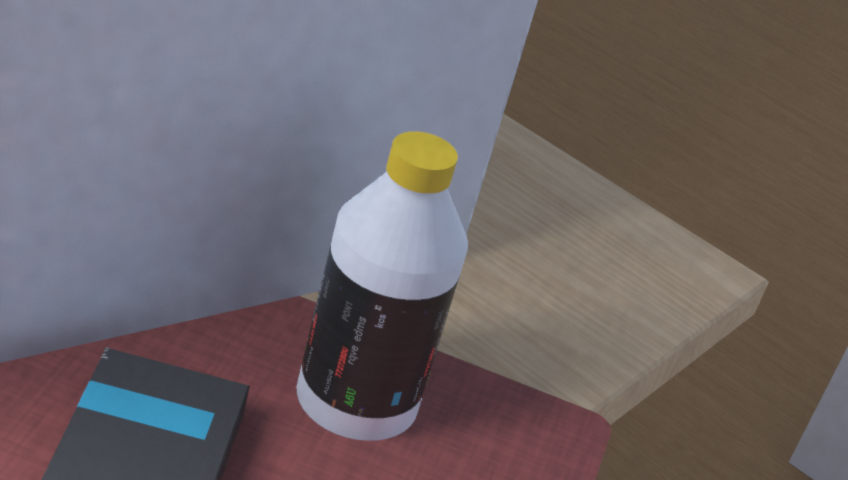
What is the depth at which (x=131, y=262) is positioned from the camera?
2.441ft

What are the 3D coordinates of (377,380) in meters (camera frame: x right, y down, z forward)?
(-0.022, 0.066, 0.728)

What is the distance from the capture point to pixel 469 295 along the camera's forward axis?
0.864 m

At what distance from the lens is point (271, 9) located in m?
0.696

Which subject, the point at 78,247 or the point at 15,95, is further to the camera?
the point at 78,247

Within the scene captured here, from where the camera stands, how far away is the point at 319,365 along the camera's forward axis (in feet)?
2.422

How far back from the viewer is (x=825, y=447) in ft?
6.217

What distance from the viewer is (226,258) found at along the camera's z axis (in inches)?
30.68

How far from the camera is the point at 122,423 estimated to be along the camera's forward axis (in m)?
0.694

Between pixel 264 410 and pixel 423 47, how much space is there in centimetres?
19.5

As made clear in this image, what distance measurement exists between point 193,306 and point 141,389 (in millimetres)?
83

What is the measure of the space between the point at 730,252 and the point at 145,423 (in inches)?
67.25

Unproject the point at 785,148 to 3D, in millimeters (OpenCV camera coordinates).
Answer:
(608, -154, 2597)

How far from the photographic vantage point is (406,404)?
0.747 metres

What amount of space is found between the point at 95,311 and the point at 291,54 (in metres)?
0.159

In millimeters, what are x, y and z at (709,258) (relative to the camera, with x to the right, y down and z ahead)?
(176, 11, 949)

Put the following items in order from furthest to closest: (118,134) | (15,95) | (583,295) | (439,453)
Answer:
(583,295) → (439,453) → (118,134) → (15,95)

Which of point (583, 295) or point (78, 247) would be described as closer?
point (78, 247)

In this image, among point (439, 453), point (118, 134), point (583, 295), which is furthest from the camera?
point (583, 295)

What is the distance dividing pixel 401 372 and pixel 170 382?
4.26 inches

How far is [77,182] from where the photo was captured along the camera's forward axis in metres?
0.695

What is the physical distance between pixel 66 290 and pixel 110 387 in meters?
0.055
